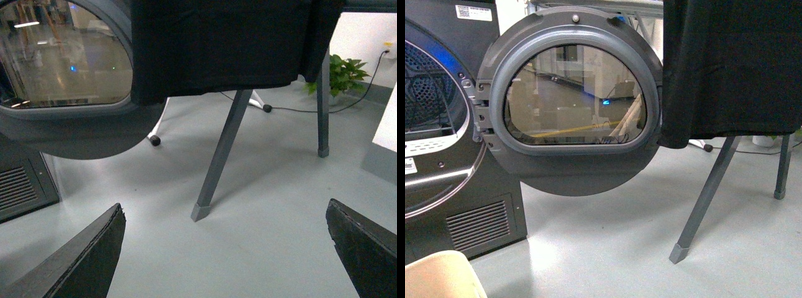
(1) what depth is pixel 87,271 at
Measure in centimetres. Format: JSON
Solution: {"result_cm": 7.3}
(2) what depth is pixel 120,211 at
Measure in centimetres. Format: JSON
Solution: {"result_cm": 9.6}
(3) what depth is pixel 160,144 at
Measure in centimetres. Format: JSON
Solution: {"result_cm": 123.6}
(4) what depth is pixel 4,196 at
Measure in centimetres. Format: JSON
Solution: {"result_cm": 80.9}
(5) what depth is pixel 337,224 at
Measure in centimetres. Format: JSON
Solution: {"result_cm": 9.2}
